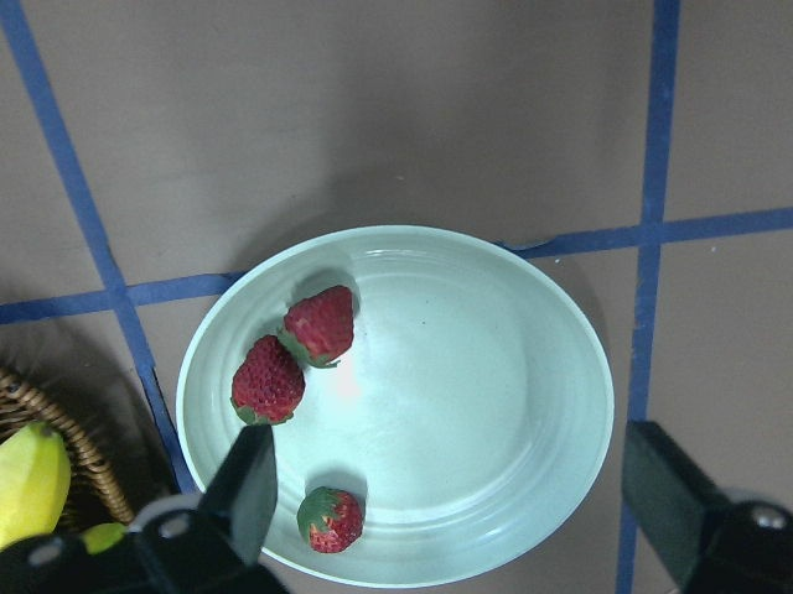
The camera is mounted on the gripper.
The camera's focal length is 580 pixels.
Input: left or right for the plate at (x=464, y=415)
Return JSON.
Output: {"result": "right"}
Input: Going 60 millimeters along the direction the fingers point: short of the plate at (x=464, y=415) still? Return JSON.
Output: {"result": true}
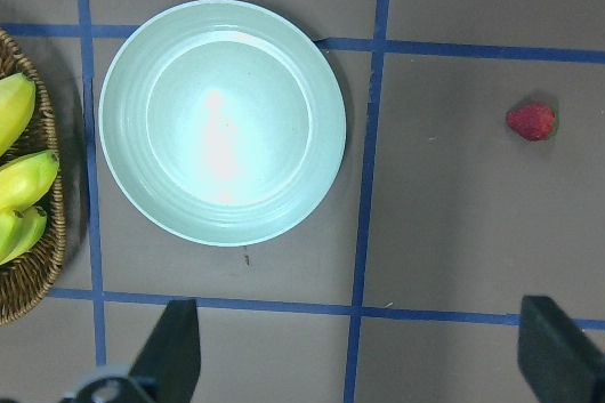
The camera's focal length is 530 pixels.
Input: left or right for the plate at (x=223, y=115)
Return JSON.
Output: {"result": "left"}
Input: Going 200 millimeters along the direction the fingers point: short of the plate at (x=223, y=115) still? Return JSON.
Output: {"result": true}
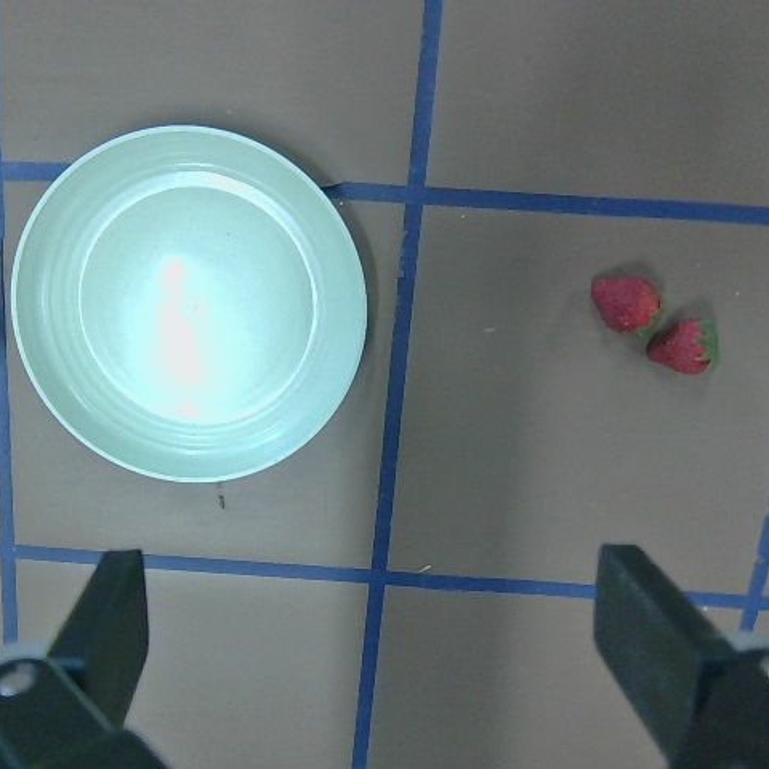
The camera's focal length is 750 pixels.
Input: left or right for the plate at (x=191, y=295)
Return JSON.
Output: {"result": "left"}
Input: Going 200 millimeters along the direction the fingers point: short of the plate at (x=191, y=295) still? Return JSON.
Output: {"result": true}
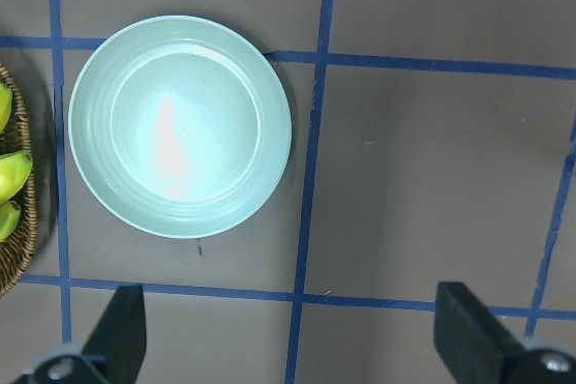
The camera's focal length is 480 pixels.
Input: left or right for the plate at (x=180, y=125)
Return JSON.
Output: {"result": "left"}
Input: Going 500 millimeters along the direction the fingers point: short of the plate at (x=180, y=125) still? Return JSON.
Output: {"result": false}
